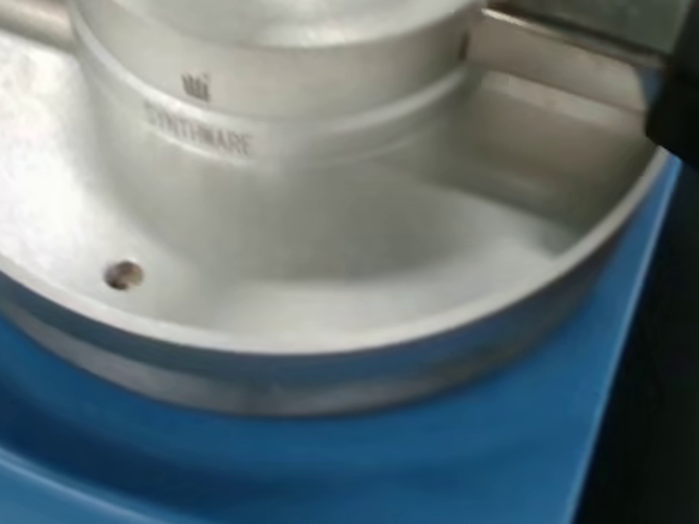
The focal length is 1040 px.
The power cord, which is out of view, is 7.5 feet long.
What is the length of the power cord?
The power cord is 7.5 feet long.
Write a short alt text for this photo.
A slightly blurry close-up of a round silver metal piece sitting on a blue surface.
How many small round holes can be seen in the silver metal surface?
One hole
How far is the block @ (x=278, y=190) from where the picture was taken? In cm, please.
16.6 cm.
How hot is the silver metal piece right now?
Can't tell from the photo
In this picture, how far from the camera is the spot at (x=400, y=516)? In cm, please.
17.2 cm.
